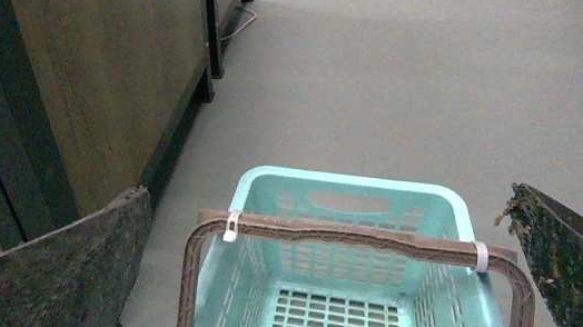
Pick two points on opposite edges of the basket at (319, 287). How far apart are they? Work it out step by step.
Physical span ≈ 26.8 cm
Opposite edges: (184, 267), (517, 267)
Span in pixels = 517 − 184 = 333 px
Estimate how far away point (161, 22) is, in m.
0.762
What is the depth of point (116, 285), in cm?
8.5
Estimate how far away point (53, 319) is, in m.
0.067
